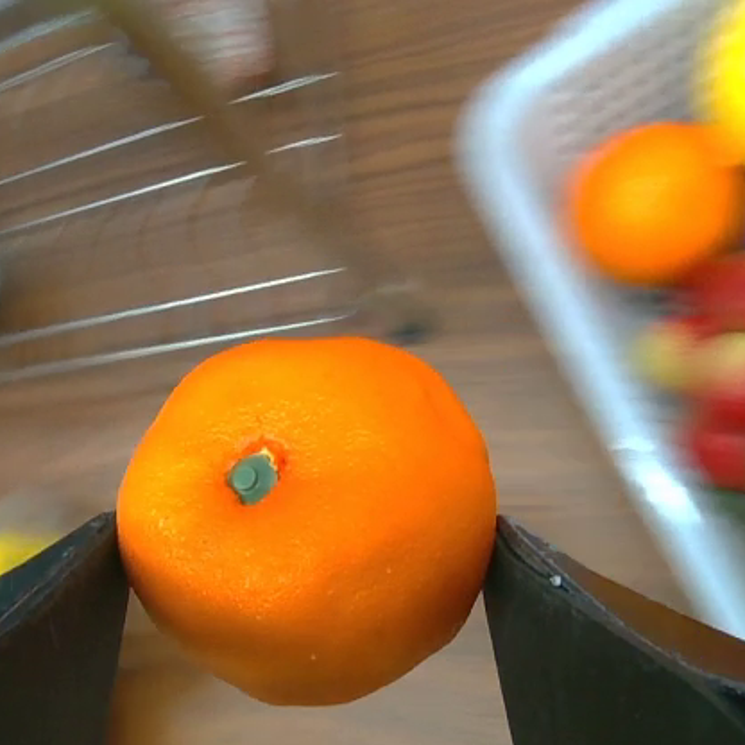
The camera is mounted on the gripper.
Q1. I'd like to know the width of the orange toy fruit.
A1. My estimate is 6.9cm.

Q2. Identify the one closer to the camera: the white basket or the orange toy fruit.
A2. The orange toy fruit is closer to the camera.

